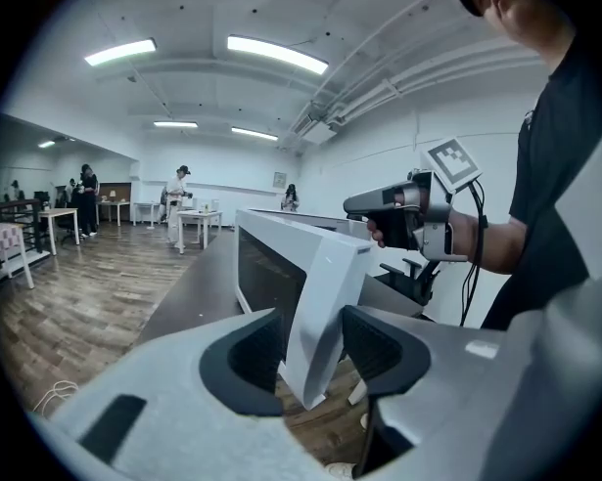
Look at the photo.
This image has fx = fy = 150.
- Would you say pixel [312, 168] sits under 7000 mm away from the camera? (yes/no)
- Yes
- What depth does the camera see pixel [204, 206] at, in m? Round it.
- Approximately 2.31 m
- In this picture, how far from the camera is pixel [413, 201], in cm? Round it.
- Approximately 15 cm
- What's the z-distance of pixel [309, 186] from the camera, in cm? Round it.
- Approximately 437 cm
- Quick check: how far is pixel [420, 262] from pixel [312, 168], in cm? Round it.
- Approximately 392 cm
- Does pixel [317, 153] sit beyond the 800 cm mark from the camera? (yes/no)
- No
